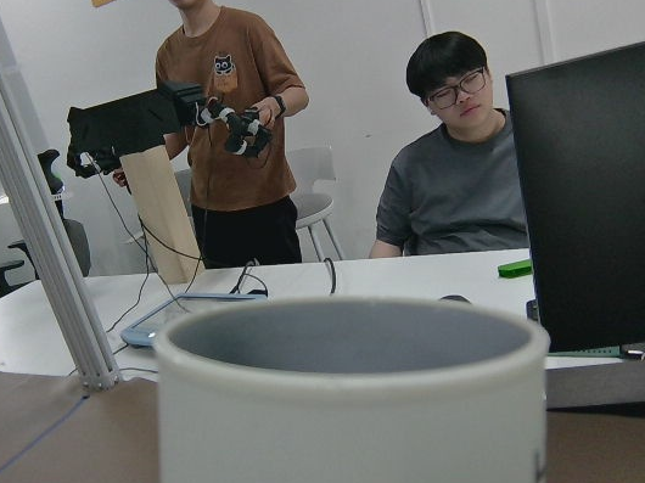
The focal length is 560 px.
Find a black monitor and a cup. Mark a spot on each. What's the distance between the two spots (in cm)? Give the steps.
Black monitor: pixel (599, 118), depth ≈ 53.2 cm
Cup: pixel (334, 402), depth ≈ 7.7 cm
Offset across the image ≈ 30.5 cm
Depth offset = 53.2 − 7.7 = 45.5 cm
Total distance = √(offset across the image² + depth offset²) = √(30.5² + 45.5²) = 54.8 cm
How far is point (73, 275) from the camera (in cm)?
84.0
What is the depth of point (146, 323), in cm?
132.1
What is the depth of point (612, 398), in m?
0.623
